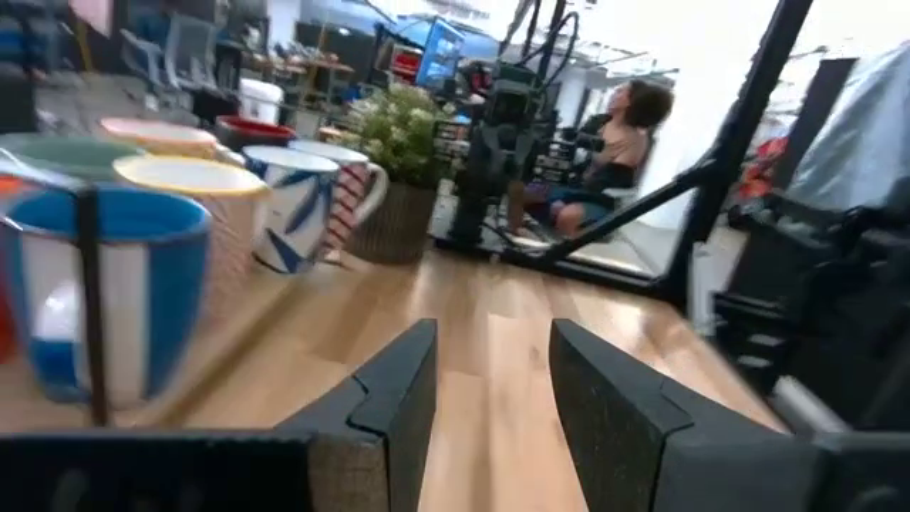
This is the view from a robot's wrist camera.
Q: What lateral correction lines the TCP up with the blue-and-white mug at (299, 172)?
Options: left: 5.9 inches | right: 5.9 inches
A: left: 5.9 inches
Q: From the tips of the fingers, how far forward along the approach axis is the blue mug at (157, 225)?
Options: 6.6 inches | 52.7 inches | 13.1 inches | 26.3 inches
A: 6.6 inches
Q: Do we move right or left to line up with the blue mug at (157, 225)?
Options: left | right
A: left
